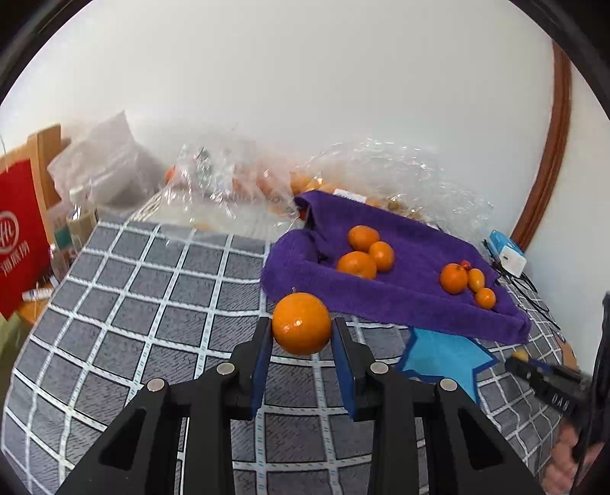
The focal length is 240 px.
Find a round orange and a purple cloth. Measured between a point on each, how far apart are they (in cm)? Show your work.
Round orange: pixel (301, 320), depth ≈ 10.4 cm
Purple cloth: pixel (407, 294), depth ≈ 19.7 cm
Gap in the image plane ≈ 9.6 cm
Depth gap = 19.7 − 10.4 = 9.3 cm
Total distance = √(gap in the image plane² + depth gap²) = √(9.6² + 9.3²) = 13.4 cm
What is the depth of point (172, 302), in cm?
17.3
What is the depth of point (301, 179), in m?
0.395
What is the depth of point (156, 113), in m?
0.368
